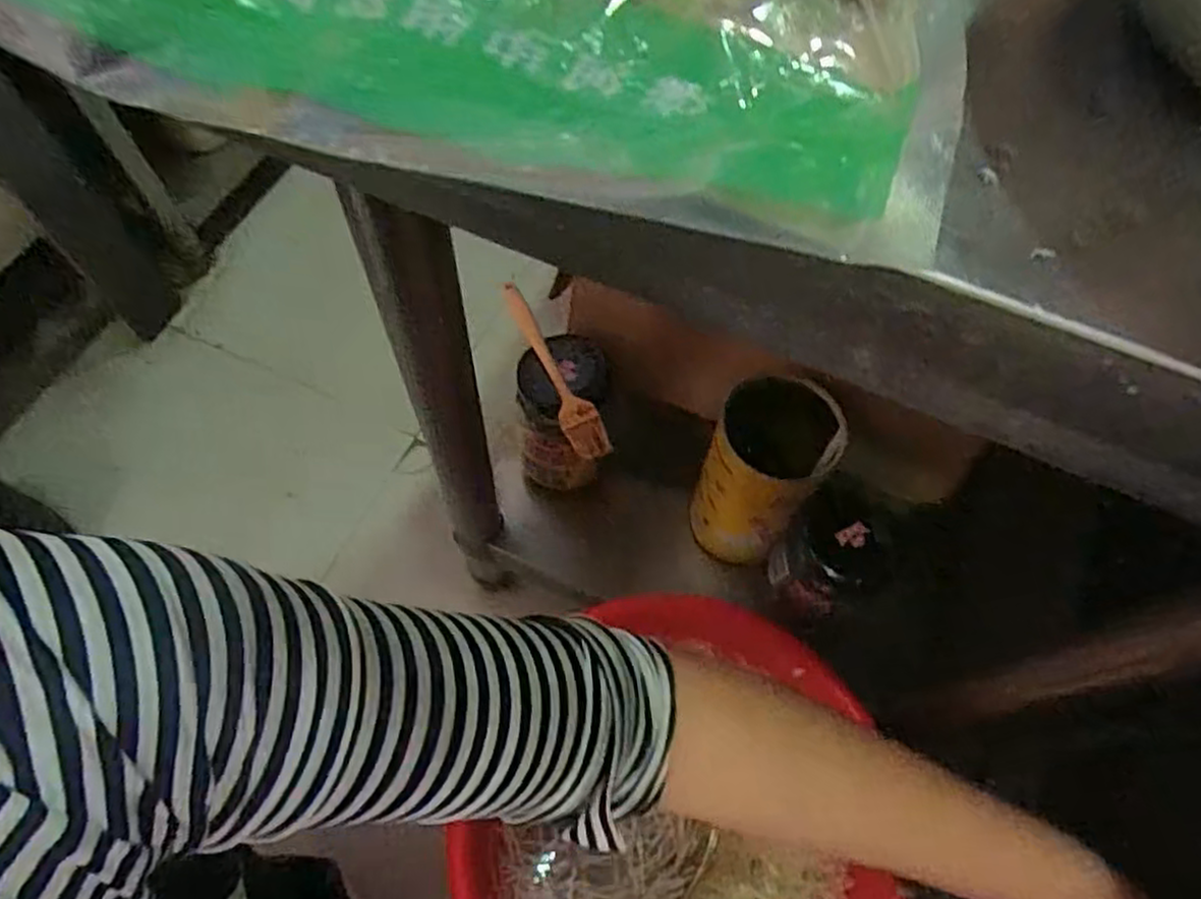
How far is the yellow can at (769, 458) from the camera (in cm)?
69.1
